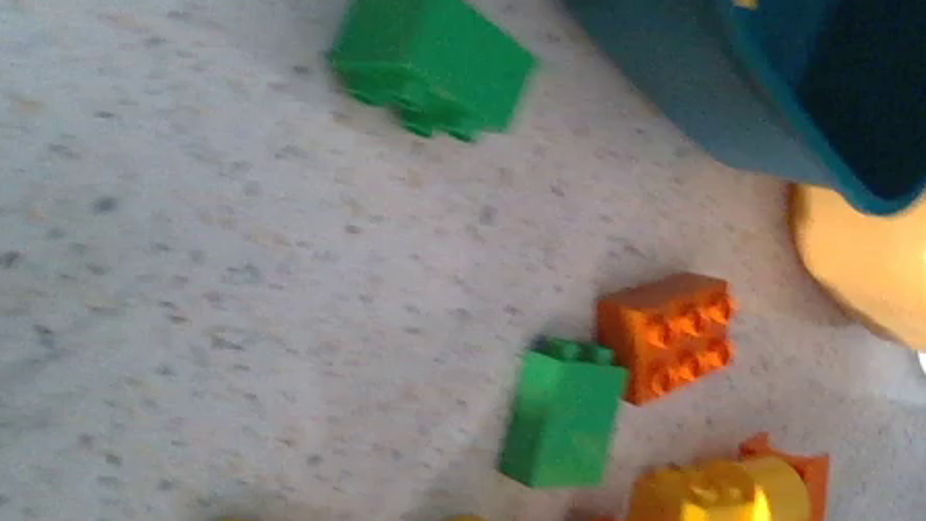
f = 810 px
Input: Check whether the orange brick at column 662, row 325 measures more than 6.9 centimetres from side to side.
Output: No.
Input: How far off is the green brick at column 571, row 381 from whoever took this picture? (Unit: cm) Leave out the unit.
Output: 23.4
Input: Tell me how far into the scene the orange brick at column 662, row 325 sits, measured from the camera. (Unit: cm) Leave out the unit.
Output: 24.8
